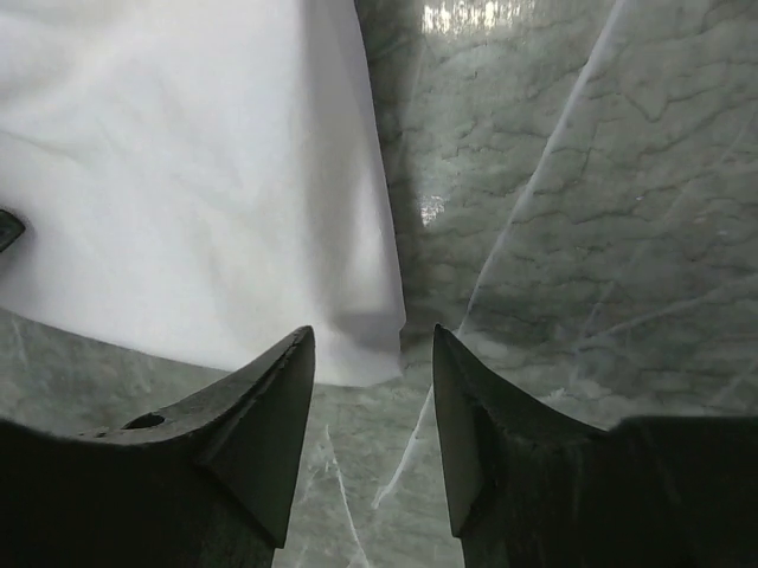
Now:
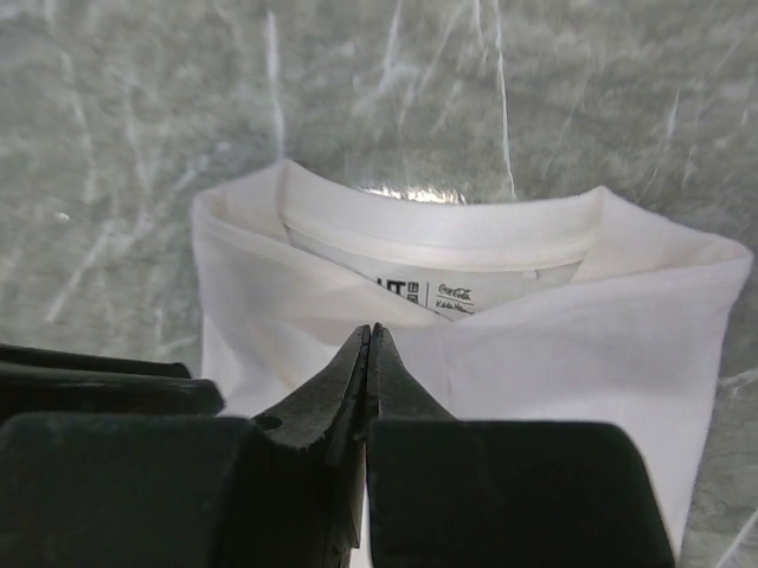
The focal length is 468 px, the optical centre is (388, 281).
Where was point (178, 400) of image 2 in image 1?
moved
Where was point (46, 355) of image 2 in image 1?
moved
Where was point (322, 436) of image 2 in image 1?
on the gripper
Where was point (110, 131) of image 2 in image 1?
out of view
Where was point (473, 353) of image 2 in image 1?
out of view
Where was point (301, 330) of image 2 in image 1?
out of view
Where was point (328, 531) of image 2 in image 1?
on the gripper
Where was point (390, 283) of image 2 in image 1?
out of view
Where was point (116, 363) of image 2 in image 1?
moved
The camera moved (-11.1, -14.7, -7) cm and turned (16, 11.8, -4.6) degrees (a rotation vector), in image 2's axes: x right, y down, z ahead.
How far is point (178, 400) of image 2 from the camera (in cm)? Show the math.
Same point in image 1: it moved, so can't triangulate
Depth ≈ 16.9 cm
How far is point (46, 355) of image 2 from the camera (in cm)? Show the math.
Same point in image 1: it moved, so can't triangulate
Depth ≈ 16.4 cm
